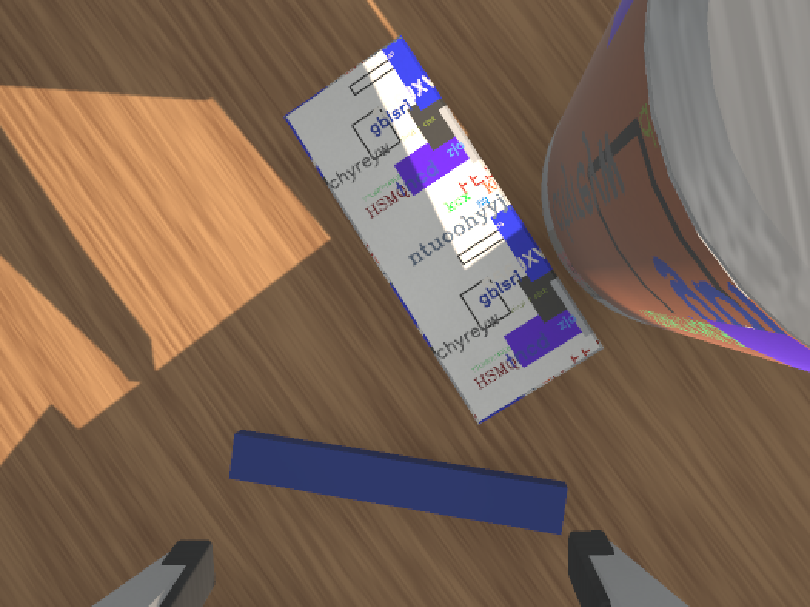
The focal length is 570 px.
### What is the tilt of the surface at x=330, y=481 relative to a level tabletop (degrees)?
0°

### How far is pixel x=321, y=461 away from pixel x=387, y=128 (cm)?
9.4 centimeters

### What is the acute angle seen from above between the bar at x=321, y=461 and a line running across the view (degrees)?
7°

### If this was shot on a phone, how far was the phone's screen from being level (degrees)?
8°

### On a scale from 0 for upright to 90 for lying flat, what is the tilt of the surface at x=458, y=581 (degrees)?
90°

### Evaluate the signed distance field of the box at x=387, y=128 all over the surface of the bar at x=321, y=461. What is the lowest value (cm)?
1.7 centimeters

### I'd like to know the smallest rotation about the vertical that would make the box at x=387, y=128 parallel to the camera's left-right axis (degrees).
57°

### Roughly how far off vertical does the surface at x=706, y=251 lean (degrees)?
2°

